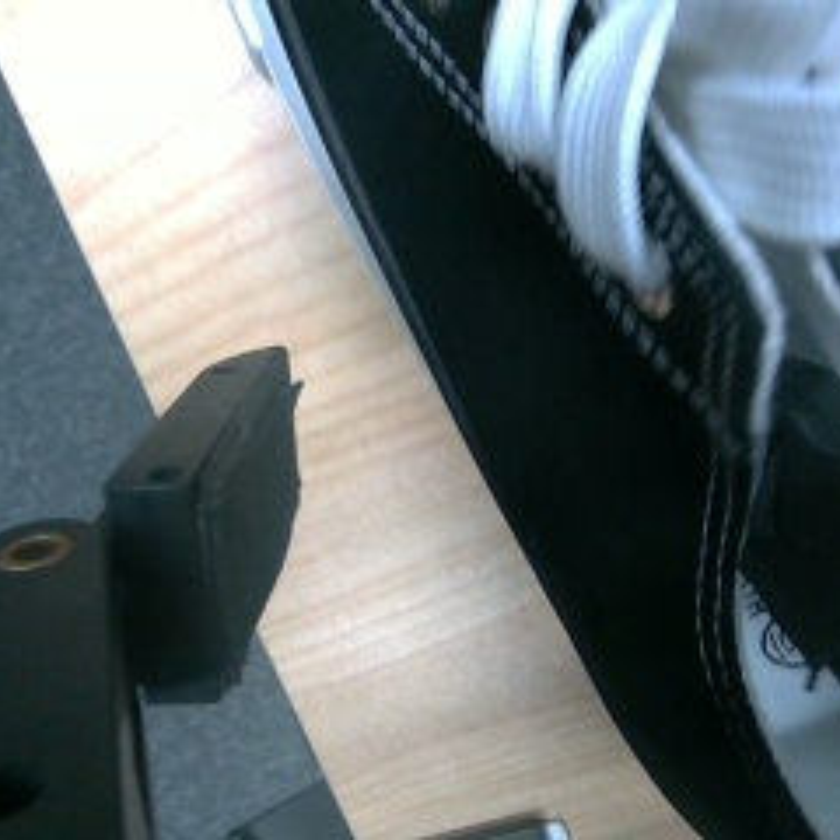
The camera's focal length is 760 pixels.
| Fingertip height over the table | 0.036 m |
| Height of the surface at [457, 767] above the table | 0.000 m |
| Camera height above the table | 0.146 m |
